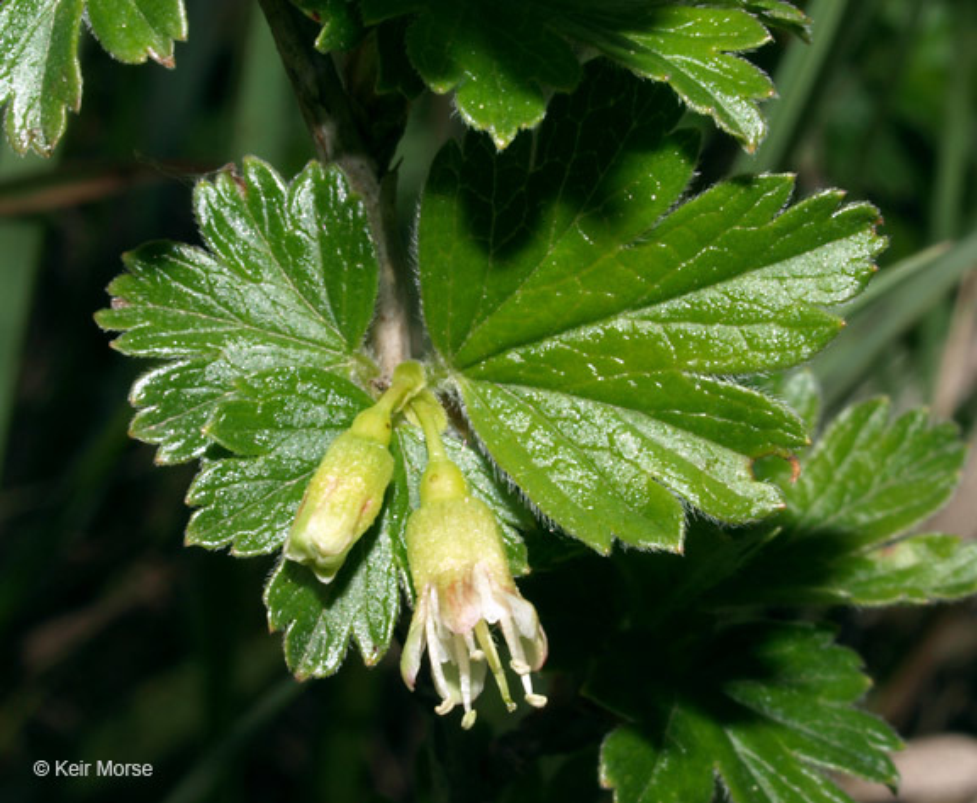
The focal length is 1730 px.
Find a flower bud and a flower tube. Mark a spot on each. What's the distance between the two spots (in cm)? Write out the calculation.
Flower bud: at (350, 482), depth ≈ 7.0 cm
Flower tube: at (462, 589), depth ≈ 7.1 cm
Gap across the image ≈ 0.6 cm
Depth gap = 7.1 - 7.0 = 0.1 cm
Total distance = √(gap across the image² + depth gap²) = √(0.6² + 0.1²) = 0.6 cm
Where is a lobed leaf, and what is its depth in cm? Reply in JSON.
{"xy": [626, 313], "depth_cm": 7.7}
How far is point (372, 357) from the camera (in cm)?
8.2
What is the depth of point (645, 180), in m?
0.08
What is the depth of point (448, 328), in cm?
7.9
